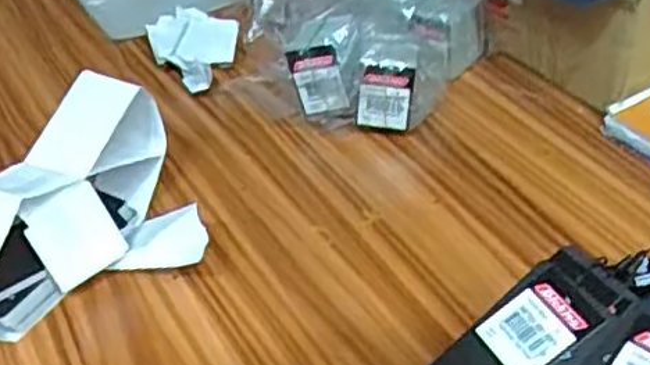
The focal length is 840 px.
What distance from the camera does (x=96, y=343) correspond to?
486mm

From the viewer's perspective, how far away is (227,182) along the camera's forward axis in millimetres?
580

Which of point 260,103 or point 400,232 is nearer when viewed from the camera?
point 400,232

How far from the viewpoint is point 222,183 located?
576 mm

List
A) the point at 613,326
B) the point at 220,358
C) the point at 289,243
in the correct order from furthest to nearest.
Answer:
the point at 289,243, the point at 220,358, the point at 613,326

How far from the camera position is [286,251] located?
52.9cm

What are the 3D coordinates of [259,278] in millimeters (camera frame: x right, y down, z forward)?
(-41, 59, 519)

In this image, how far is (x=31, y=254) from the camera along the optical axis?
0.49 meters

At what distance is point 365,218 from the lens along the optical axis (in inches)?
21.21

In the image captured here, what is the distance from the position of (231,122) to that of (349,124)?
0.314 ft

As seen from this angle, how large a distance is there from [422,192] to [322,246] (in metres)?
0.09

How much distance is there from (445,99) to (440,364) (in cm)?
28.0

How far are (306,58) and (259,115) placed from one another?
7.0 centimetres

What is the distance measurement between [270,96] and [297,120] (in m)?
0.04

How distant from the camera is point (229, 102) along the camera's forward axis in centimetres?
65.1

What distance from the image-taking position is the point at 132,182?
551 millimetres

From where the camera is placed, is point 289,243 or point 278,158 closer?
point 289,243

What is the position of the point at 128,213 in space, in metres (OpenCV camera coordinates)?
(-0.127, 0.020, 0.546)

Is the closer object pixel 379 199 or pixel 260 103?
pixel 379 199

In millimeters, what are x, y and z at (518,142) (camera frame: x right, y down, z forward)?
(137, -28, 597)

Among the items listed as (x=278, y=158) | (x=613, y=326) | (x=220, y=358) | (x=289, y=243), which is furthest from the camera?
(x=278, y=158)

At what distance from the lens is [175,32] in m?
0.67

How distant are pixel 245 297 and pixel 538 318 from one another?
0.18 metres
